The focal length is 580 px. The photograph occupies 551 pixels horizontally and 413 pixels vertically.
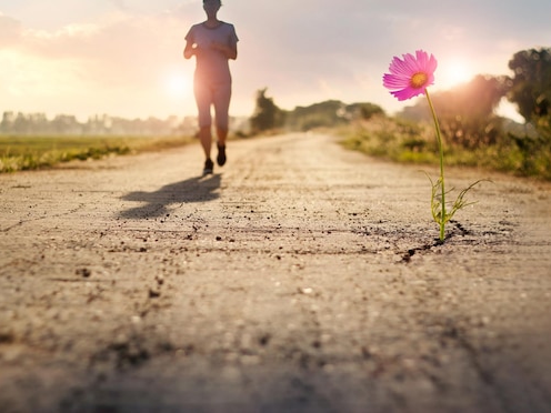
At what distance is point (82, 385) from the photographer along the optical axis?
1.12 m

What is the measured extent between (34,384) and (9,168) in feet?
20.4

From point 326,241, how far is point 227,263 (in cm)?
65

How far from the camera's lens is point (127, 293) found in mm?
1748

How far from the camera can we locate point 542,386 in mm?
1186

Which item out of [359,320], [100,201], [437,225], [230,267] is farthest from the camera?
[100,201]

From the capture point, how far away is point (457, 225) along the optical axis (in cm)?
324

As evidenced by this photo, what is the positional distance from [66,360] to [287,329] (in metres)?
0.54

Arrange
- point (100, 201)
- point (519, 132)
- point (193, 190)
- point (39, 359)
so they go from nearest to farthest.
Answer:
point (39, 359), point (100, 201), point (193, 190), point (519, 132)

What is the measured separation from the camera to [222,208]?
12.5ft

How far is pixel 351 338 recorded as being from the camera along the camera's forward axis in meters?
1.42

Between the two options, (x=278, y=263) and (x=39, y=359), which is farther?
(x=278, y=263)

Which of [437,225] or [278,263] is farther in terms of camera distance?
[437,225]

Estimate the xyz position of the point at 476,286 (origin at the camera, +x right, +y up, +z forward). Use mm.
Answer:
(663, -266, 1932)

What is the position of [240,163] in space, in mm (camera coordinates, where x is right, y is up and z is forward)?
(-527, 642, 8651)

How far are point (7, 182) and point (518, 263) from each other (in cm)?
459

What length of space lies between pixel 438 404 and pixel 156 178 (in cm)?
532

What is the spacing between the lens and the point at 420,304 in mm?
1712

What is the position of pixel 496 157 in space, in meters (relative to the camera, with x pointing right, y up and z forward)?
(3.60, 0.81, 9.55)

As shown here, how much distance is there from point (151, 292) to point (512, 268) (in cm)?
136

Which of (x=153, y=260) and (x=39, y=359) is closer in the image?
(x=39, y=359)

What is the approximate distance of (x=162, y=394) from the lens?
1102 millimetres

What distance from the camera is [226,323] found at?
1.50 m
